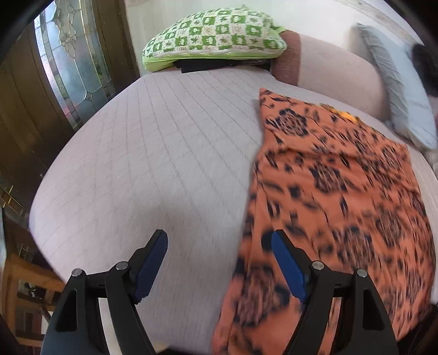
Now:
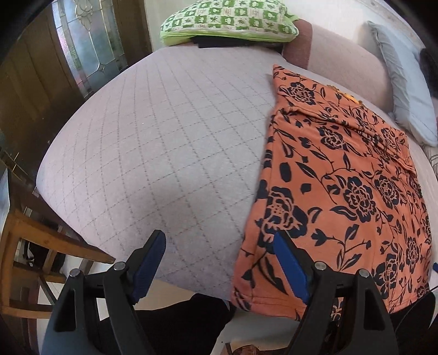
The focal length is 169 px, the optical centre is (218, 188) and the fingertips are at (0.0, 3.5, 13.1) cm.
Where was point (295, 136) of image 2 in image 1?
[283, 186]
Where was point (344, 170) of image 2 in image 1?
[340, 218]
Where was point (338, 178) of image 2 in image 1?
[332, 231]
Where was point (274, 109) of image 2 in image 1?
[260, 150]
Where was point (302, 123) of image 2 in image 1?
[291, 166]
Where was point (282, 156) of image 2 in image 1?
[266, 220]
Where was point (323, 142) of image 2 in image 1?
[317, 187]
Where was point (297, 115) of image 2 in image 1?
[287, 154]
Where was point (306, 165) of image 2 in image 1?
[295, 225]
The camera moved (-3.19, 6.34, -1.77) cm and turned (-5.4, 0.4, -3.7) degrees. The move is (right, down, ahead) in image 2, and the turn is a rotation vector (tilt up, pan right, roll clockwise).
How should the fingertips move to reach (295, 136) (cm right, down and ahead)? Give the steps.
In image 1: (283, 186)
Lens distortion: too large to triangulate
Depth by eye ~ 23.7 cm
Right of the camera ~ 12.0 cm
Down from the camera ~ -8.1 cm
From the fingertips = (right, down, depth) - fingertips = (12.0, -8.1, 23.7) - (0.0, 3.5, 13.1) = (12.0, -11.6, 10.6) cm
Is that point where the fingertips would close? no
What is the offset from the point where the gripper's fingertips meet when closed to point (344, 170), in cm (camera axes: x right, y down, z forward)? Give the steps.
In image 1: (340, 218)
Lens distortion: too large to triangulate
Depth by eye ~ 21.0 cm
Right of the camera ~ 19.8 cm
Down from the camera ~ -2.7 cm
From the fingertips = (right, down, depth) - fingertips = (19.8, -2.7, 21.0) - (0.0, 3.5, 13.1) = (19.8, -6.2, 7.9) cm
Is that point where the fingertips would close? no
